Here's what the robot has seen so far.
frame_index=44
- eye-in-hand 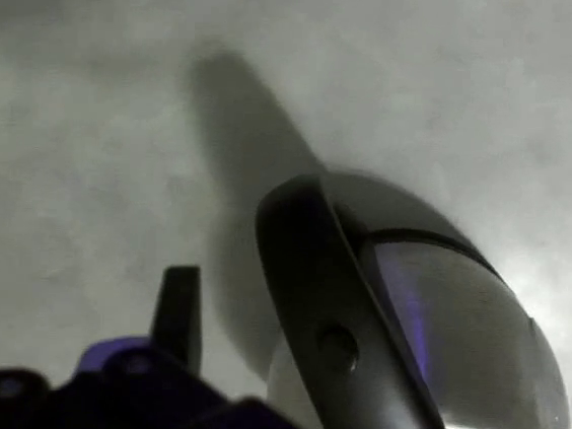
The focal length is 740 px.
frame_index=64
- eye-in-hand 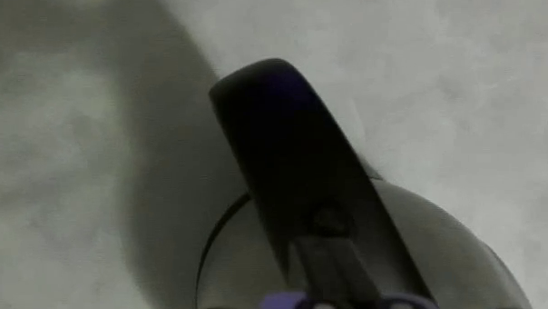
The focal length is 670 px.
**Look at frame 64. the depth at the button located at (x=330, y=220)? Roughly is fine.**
21 cm

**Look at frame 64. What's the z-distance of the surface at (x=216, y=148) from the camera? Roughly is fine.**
43 cm

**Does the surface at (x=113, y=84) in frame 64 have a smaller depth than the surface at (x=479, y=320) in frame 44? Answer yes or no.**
No

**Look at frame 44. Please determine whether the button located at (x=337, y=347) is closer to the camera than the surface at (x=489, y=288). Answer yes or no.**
Yes

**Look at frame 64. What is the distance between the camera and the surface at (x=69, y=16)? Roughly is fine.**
42 cm

